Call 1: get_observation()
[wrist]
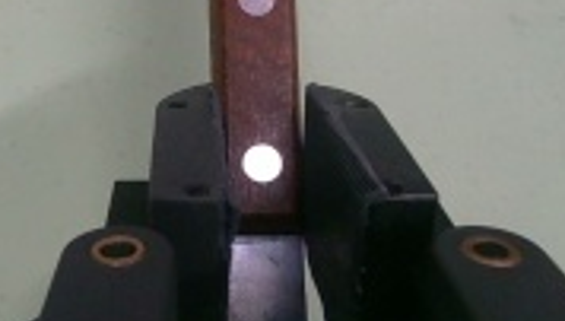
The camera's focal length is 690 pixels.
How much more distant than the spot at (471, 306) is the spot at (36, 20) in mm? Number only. 58
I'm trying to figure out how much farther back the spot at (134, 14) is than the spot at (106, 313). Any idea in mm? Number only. 75
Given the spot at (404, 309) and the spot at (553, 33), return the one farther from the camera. spot at (553, 33)
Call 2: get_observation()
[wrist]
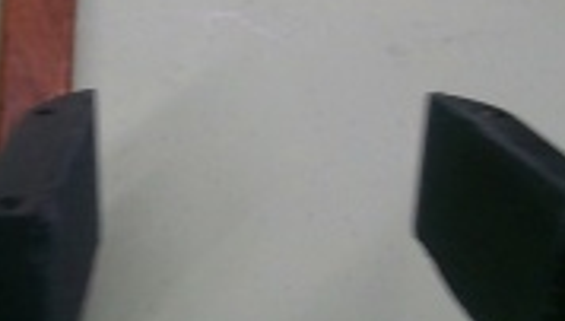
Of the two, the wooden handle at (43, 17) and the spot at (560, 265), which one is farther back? wooden handle at (43, 17)
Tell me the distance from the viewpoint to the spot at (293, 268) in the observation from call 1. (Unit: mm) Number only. 96
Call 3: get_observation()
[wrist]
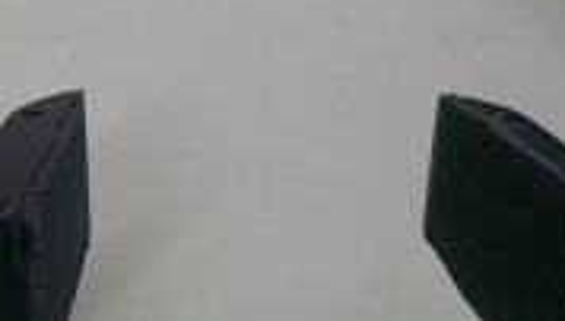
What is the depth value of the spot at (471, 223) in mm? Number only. 98
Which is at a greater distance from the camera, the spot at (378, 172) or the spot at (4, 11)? spot at (378, 172)
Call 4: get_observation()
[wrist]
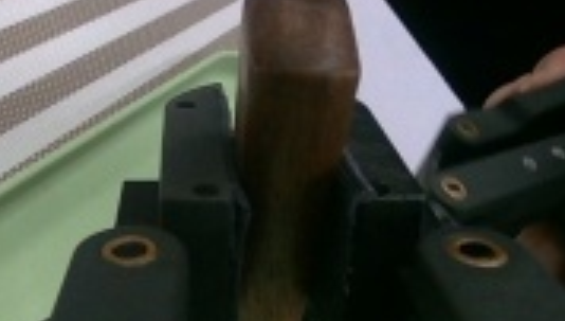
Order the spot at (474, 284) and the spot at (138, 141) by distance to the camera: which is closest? spot at (474, 284)
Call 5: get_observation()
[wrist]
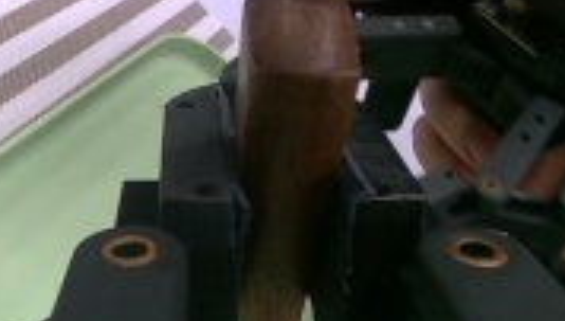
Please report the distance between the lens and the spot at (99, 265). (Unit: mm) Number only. 70
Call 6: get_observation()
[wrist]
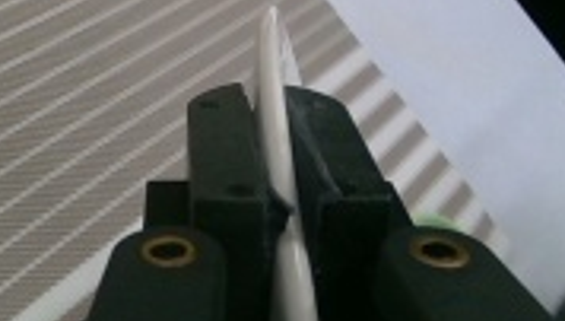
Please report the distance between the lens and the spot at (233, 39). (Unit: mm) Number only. 371
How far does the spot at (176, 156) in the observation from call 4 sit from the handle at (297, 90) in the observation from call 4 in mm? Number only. 19
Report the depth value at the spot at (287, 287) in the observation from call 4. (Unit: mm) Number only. 98
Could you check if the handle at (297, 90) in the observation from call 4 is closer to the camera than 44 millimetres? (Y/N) N.
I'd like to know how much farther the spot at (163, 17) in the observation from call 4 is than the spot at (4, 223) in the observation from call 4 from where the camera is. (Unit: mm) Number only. 112
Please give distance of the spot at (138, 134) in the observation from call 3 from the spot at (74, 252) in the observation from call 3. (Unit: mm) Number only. 72
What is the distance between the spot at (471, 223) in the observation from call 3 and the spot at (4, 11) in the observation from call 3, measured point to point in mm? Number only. 119
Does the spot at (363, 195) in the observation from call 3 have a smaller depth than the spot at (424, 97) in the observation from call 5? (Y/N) Y.
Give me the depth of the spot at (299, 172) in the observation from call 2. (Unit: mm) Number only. 157
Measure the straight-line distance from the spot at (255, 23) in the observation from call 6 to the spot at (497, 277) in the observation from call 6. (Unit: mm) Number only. 325
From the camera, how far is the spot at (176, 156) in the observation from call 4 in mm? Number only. 88
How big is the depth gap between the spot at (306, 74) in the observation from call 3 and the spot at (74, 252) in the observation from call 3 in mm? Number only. 109
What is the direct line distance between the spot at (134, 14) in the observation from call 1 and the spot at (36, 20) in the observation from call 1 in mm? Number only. 20
